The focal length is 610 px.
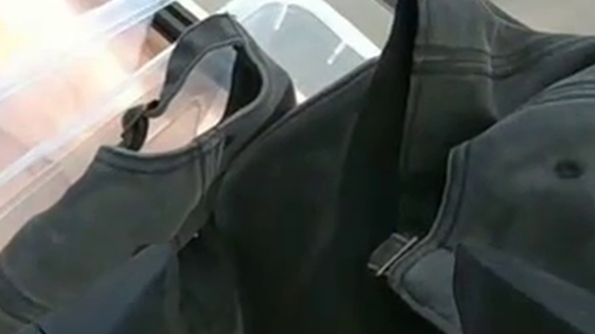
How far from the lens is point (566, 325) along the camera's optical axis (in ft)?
0.244

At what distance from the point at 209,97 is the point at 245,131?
2.7 centimetres

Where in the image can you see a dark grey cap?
[463, 215]

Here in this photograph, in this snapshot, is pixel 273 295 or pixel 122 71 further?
pixel 122 71

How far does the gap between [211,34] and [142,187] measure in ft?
0.244

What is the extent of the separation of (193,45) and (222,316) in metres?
0.132

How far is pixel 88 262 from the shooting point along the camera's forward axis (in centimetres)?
22.8

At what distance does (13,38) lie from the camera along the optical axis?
1.348 feet

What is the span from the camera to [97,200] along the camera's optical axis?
225 mm

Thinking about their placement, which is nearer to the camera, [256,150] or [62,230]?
[62,230]

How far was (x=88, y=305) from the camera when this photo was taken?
7.8cm

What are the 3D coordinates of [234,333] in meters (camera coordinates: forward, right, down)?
(0.297, -0.032, 0.082)

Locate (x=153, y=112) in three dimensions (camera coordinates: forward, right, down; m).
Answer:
(0.250, -0.060, -0.022)

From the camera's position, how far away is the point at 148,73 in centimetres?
26.2

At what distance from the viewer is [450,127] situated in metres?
0.220

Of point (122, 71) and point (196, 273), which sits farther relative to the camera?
point (122, 71)

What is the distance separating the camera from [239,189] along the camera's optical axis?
11.17 inches

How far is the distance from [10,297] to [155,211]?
0.064 m
